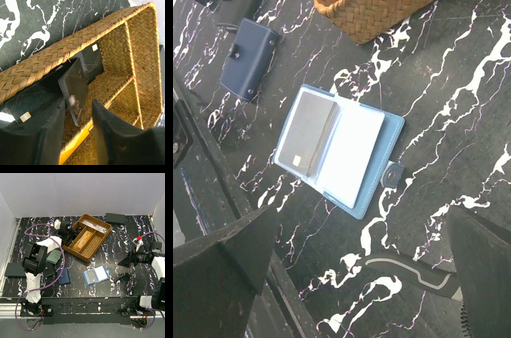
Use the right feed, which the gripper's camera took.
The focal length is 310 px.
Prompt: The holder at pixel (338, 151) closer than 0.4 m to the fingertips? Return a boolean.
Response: True

